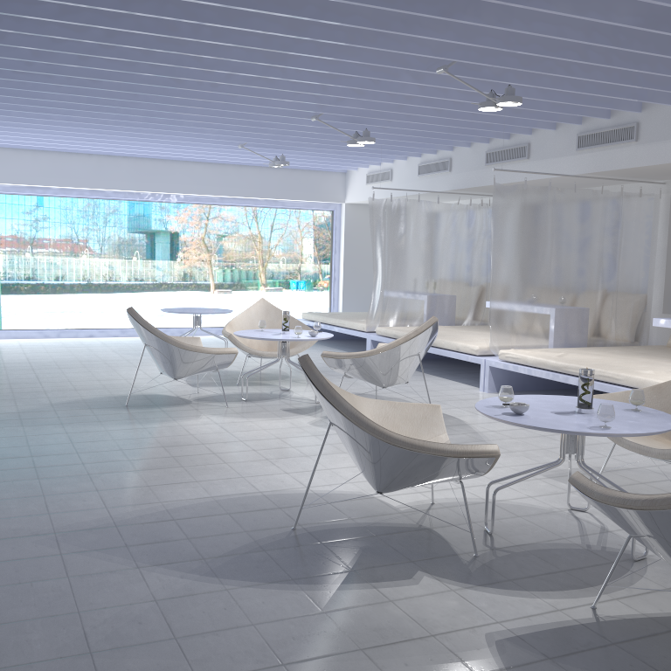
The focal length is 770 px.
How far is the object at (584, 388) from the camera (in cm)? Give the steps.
Edge pixels: (586, 368), (584, 409)
Real size ≈ 17.6 cm
Size in pixels = sqrt((586 - 584)^2 + (409 - 368)^2) = 41 px
Distance from the camera = focal length * real size / size in pixels = 770 * 17.6 / 41 = 330.5 cm
